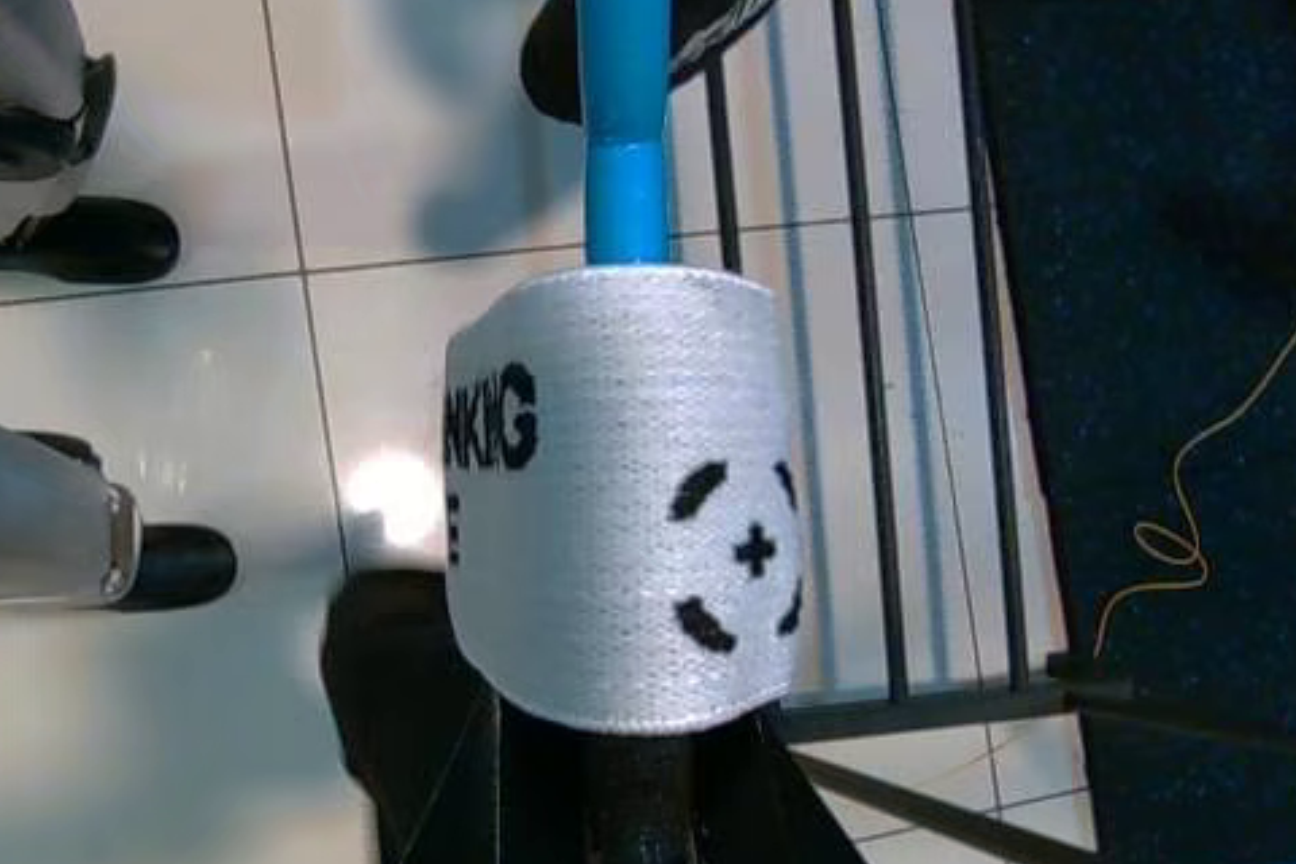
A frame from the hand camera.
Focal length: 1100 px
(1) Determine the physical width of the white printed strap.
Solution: 2.6 centimetres
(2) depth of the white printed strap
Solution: 7.3 centimetres
